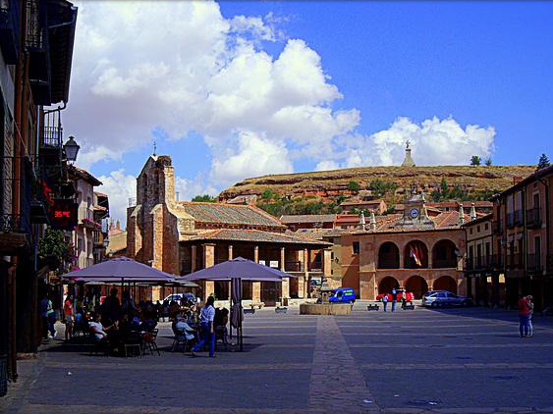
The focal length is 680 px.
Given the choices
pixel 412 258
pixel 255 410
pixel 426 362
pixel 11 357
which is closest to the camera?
pixel 255 410

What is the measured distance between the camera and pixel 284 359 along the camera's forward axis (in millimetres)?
16246

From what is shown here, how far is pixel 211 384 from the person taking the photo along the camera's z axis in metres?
12.3

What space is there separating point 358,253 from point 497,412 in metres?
67.2

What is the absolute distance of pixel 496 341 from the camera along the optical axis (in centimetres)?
2095

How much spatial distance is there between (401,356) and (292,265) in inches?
1877

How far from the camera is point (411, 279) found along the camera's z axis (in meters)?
73.1

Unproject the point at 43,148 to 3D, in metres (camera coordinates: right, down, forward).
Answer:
(-7.07, -1.77, 20.87)

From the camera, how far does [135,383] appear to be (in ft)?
40.8

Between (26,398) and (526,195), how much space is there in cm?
3744

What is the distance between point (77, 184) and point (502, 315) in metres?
29.4

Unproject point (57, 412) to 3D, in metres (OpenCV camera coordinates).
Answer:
(-3.02, 2.83, 9.46)

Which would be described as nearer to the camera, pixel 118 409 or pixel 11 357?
pixel 118 409

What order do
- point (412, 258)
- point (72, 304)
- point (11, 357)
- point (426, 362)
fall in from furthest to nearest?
point (412, 258) → point (72, 304) → point (426, 362) → point (11, 357)

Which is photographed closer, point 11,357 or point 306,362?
point 11,357

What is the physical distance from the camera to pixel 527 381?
12214mm

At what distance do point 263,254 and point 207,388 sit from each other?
5262 centimetres

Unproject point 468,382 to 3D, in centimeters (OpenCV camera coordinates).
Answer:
(342, 313, 1218)

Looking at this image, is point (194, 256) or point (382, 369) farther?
point (194, 256)

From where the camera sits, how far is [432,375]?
13189mm

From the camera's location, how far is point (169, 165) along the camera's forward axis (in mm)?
65539

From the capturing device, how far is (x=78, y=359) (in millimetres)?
16903

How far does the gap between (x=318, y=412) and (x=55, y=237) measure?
17692 millimetres
